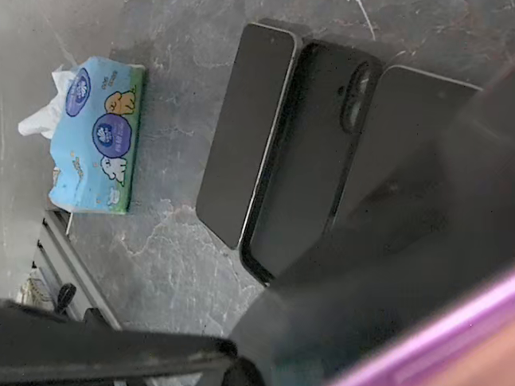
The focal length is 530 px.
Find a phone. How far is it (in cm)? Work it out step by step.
Position in the image: (270, 46)
Opposite edges: (215, 234), (274, 27)
Size in the image = √((274 - 215)² + (234 - 27)²) = 215 px
Physical size ≈ 15.0 cm
Distance from the camera = focal length · physical size / size in the image = 530 · 15.0 / 215 = 37.0 cm
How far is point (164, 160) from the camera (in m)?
0.486
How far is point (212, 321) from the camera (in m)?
0.399
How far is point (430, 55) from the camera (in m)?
0.282
